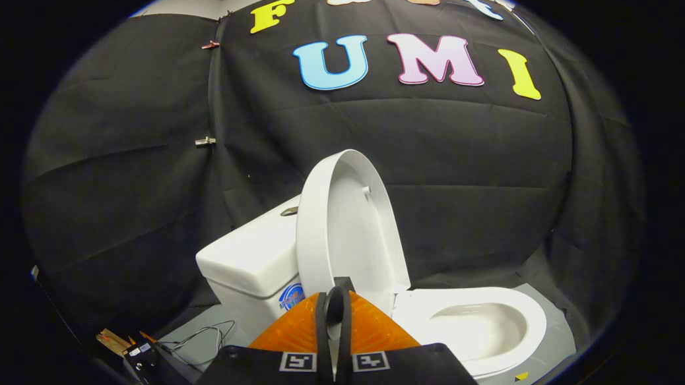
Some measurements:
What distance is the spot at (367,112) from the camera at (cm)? Roughly 72.3 centimetres.
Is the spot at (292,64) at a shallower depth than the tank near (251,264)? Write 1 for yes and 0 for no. 0
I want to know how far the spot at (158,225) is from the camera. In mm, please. About 656 millimetres.
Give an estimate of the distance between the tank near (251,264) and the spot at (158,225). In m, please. Close to 0.852 metres.
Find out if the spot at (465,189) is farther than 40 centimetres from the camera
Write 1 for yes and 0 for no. 1
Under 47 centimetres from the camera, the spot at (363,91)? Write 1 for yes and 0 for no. 0
